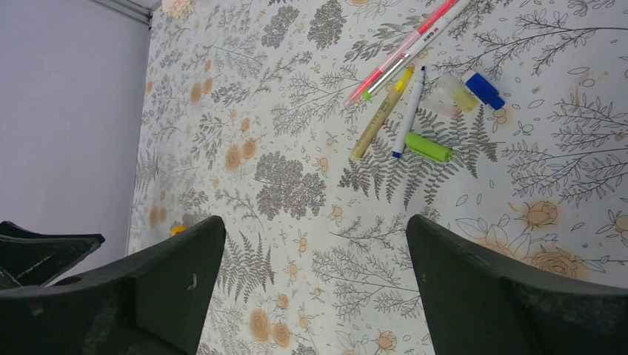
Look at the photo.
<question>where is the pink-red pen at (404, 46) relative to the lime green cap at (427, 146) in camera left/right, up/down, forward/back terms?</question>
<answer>left 0.014 m / up 0.099 m / forward 0.023 m</answer>
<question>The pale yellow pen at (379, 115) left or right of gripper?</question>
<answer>right</answer>
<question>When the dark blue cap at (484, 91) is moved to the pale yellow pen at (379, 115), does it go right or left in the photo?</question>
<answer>left</answer>
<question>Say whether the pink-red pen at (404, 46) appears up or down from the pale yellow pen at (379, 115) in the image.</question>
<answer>up</answer>
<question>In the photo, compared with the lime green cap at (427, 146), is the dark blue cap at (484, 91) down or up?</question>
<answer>up</answer>
